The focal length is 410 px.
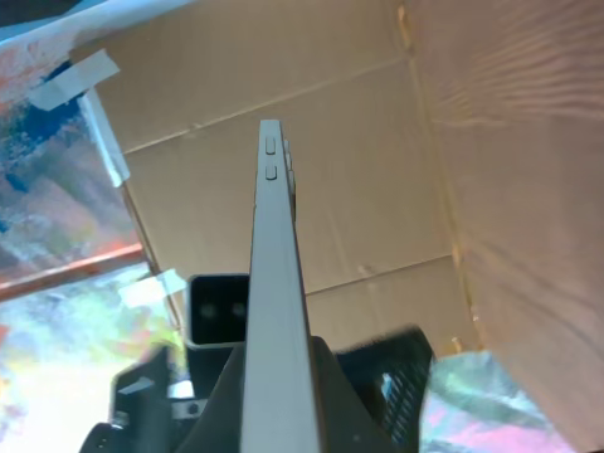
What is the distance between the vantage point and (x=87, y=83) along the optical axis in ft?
2.403

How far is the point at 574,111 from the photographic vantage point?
36.0 cm

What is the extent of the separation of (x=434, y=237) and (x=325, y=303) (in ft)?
0.833

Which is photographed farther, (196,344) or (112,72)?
(112,72)

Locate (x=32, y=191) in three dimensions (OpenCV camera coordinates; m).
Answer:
(-0.546, -0.070, 0.778)

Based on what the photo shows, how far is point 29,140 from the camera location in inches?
29.76

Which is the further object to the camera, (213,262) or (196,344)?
(213,262)

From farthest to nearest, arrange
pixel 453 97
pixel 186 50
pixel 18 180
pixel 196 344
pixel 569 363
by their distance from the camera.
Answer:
pixel 18 180, pixel 186 50, pixel 453 97, pixel 569 363, pixel 196 344

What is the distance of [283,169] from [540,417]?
103.1 cm

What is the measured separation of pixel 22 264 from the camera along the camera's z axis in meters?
0.811

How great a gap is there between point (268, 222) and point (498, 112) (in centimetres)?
46.4

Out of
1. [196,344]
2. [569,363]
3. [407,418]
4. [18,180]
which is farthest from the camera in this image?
[18,180]

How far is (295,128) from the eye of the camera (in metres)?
0.755

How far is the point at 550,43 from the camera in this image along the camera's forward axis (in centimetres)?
36.1

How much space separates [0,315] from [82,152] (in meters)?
0.418

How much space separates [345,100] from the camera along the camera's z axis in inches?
29.22

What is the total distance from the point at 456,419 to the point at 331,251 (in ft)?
1.565

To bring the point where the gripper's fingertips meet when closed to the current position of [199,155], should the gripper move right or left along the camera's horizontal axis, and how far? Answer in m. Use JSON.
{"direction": "left", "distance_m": 0.187}

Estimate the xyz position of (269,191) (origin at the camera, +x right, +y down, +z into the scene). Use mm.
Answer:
(-10, -10, 119)

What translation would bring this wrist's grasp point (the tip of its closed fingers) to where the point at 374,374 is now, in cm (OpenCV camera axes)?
(3.9, 2.8, 8.2)

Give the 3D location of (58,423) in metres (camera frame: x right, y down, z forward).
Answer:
(-0.568, 0.460, 0.902)

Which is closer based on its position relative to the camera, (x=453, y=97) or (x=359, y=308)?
(x=453, y=97)

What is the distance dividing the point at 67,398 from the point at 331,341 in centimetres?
61.6

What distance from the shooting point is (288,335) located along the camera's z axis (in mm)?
76

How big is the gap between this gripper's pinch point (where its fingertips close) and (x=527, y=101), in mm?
431

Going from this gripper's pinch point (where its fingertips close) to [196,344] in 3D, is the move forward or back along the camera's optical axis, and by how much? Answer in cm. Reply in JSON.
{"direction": "forward", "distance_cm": 12.5}

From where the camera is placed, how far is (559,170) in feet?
1.336
